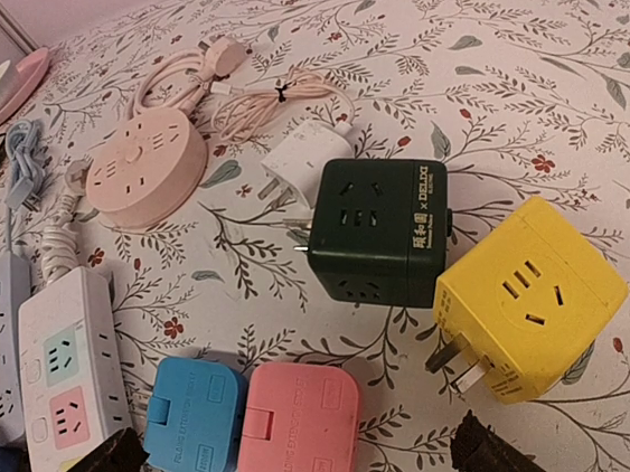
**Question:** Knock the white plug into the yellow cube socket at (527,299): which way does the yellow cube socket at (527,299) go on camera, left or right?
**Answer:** right

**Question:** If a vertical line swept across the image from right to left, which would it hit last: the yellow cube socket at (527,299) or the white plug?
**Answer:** the white plug

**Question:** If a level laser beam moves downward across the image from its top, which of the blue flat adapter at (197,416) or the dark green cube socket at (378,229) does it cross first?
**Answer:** the dark green cube socket

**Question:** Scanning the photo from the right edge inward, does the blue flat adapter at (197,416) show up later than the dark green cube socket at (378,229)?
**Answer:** yes

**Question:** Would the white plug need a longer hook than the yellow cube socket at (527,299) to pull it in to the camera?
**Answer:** yes

